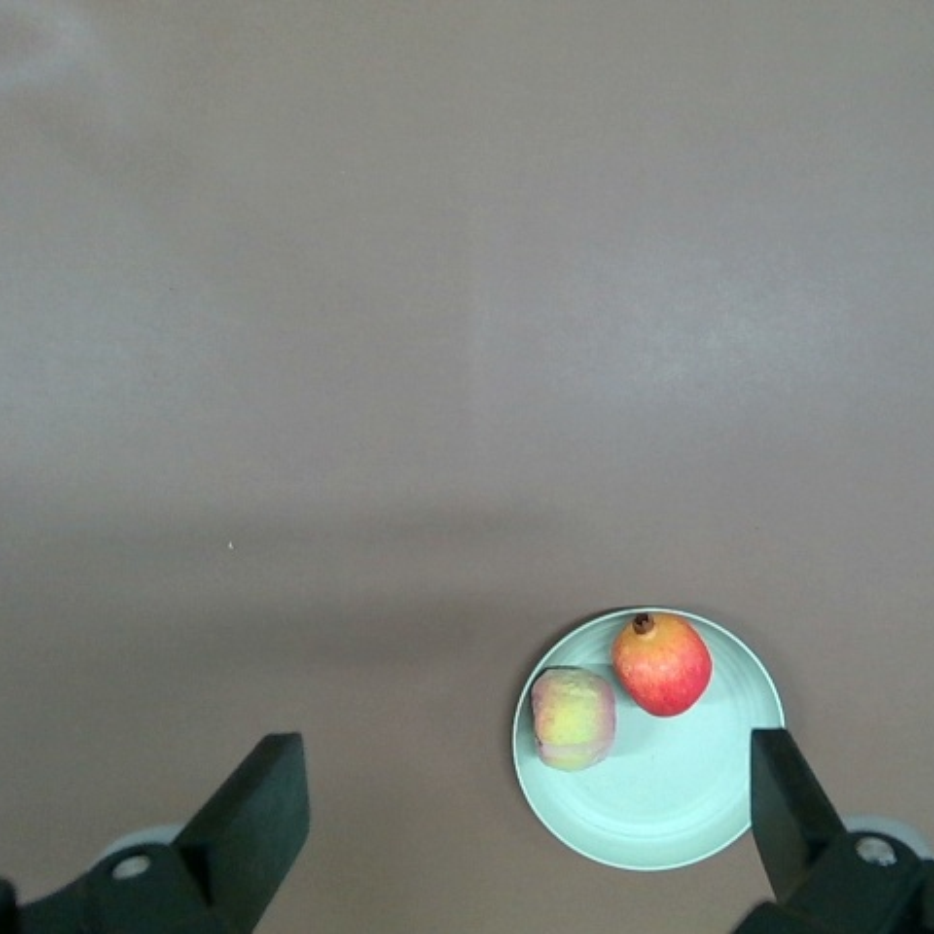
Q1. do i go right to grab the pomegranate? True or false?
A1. true

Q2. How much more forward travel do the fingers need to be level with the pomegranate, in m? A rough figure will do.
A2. About 0.38 metres along the axis.

